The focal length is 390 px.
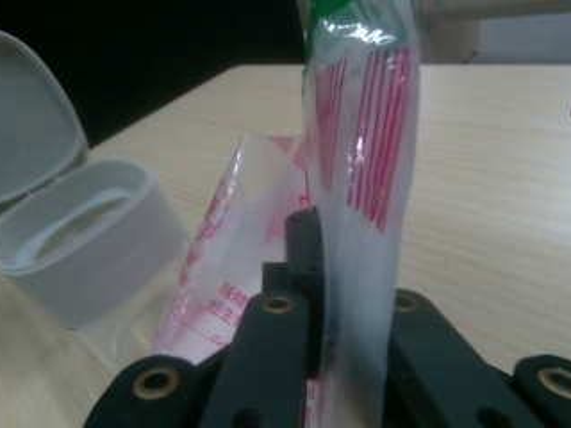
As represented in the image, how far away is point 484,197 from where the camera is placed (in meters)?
0.26

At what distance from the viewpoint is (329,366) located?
0.07 m

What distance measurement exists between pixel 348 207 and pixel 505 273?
0.18 m

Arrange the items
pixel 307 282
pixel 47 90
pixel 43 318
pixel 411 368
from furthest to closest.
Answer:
1. pixel 43 318
2. pixel 47 90
3. pixel 307 282
4. pixel 411 368

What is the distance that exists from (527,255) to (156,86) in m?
0.85

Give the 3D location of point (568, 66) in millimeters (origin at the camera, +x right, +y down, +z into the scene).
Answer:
(265, -138, 365)

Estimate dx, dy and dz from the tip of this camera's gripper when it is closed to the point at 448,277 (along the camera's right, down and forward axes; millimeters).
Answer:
(84, 29, 105)

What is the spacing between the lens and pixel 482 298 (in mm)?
201

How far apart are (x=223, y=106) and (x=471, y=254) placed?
0.41m

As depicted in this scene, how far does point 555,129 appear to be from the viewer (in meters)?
0.30

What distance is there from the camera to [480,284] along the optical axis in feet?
0.68

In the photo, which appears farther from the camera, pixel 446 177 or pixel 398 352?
pixel 446 177

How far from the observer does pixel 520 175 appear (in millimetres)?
266

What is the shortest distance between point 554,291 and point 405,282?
0.233 ft

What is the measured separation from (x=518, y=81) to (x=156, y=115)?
0.49m

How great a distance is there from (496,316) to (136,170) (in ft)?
0.63

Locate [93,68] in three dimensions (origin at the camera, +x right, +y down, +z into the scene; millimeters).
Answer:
(-392, -297, 782)

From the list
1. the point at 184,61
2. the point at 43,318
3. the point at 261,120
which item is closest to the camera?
the point at 43,318

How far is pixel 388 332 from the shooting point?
65 mm

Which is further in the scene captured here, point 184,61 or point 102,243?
point 184,61

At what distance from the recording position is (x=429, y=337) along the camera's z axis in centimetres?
6.3

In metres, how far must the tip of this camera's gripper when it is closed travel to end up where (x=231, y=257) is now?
0.06

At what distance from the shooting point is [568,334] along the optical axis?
0.575ft

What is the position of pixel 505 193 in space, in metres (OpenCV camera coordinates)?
(0.145, -0.014, 0.257)

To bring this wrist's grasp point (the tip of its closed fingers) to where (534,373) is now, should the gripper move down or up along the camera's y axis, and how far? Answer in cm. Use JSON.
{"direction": "down", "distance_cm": 1.7}

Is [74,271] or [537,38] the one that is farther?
[537,38]

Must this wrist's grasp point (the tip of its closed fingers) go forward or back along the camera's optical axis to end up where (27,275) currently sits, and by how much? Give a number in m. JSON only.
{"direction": "forward", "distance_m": 0.036}
